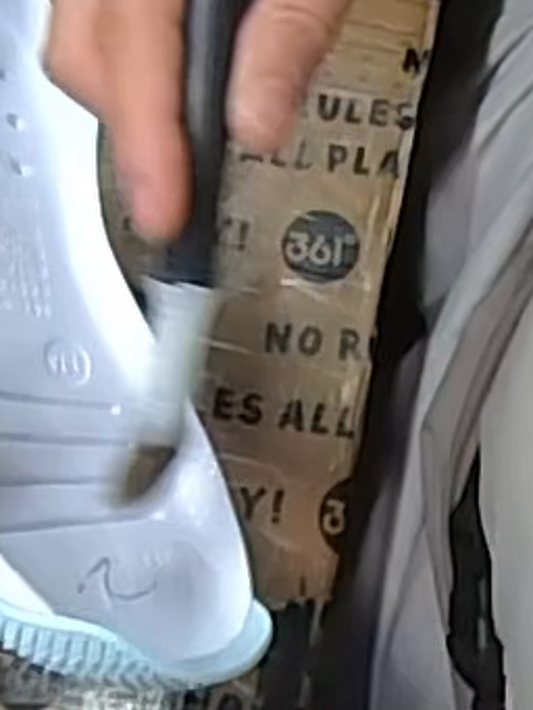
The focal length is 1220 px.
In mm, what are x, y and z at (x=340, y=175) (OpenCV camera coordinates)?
(33, -80, 541)

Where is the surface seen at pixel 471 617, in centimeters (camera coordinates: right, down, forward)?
(7.1, 9.0, 42.7)

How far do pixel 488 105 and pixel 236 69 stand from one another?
0.388 metres

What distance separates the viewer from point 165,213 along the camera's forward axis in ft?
0.884

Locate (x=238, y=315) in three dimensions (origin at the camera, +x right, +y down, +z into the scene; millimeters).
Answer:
(-12, -18, 532)

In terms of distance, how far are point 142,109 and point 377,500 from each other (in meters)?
0.376

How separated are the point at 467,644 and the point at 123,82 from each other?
252 mm

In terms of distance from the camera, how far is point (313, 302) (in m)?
0.531

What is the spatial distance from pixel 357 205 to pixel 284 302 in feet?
0.181

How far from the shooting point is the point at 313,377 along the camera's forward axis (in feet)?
1.721

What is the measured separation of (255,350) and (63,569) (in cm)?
24.2

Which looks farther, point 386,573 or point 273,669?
point 386,573

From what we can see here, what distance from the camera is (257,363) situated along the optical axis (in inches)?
20.73

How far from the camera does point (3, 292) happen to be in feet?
1.084

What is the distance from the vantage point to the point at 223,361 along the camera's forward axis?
1.731 ft

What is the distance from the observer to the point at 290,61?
10.69 inches

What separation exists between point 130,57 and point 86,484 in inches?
4.46

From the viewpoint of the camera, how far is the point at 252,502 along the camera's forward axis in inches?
20.43

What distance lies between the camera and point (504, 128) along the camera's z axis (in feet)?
2.039
